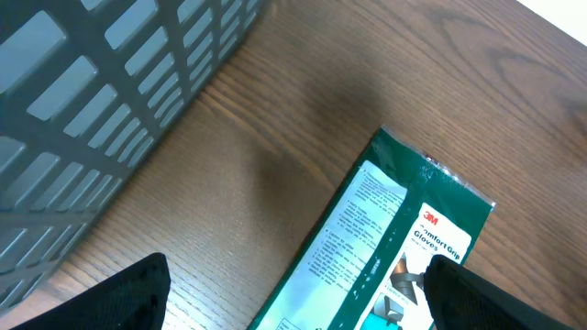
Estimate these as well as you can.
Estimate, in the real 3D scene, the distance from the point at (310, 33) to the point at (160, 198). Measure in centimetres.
22.5 centimetres.
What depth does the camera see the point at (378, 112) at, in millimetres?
313 millimetres.
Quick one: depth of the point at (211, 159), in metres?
0.272 metres.
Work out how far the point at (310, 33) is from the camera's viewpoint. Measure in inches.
12.6 inches.
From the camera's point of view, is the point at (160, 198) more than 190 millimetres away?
Yep.
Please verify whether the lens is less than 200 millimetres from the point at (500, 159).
Nope.
